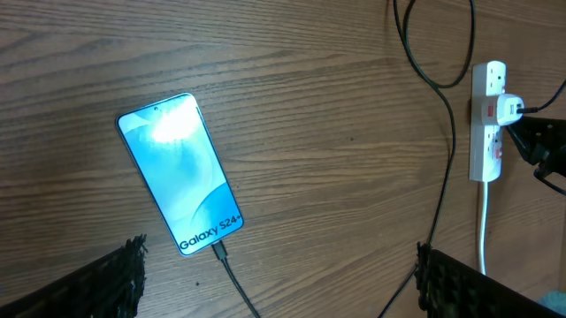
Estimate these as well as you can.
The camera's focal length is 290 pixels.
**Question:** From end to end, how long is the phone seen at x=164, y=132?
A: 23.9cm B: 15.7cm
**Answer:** B

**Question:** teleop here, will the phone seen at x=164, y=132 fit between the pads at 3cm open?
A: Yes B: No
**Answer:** B

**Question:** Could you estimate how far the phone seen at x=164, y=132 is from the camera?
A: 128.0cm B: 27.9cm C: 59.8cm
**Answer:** B

